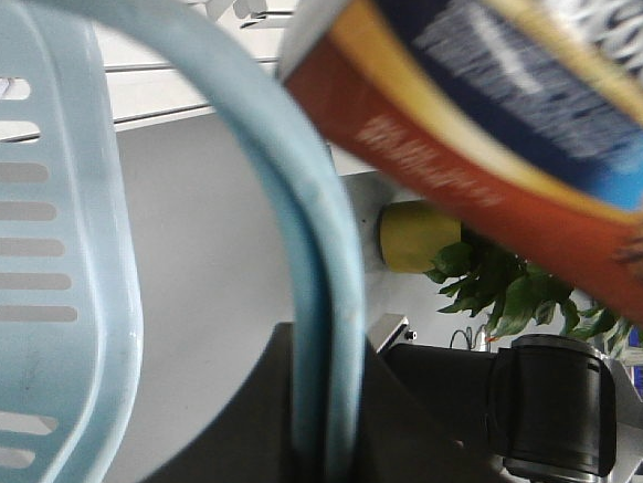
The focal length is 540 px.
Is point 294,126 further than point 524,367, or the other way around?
point 524,367

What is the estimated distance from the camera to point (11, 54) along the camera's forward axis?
7.74 inches

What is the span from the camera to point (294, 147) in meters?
0.081

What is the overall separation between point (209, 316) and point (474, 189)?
1042 mm

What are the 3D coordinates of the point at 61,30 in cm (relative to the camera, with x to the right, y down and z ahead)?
(-9.2, -7.5, 19.2)

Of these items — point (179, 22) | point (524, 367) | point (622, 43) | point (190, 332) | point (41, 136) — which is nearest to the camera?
point (179, 22)

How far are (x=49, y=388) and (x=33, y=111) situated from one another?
12.1 centimetres

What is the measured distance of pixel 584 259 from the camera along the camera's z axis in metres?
0.129

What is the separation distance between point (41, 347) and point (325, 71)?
19.9 centimetres

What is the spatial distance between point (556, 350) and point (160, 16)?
37.2 centimetres

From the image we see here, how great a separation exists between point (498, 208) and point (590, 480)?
0.983ft

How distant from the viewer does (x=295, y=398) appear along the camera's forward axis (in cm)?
8.6

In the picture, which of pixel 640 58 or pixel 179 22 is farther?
pixel 640 58

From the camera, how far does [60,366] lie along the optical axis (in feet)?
0.804

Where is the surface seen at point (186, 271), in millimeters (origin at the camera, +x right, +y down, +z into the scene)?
(-269, 60, 1088)

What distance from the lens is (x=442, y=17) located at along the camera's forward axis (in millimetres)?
95

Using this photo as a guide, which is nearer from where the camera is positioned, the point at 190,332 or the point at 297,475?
the point at 297,475

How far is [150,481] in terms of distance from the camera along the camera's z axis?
6.3 centimetres

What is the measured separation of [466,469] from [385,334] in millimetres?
387

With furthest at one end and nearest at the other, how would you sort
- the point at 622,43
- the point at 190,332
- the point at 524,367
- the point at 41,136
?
the point at 190,332, the point at 524,367, the point at 41,136, the point at 622,43

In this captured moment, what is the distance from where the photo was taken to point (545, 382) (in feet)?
1.215

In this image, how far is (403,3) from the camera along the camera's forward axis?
96mm

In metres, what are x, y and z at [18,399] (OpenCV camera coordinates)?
(-0.133, 0.069, 0.242)
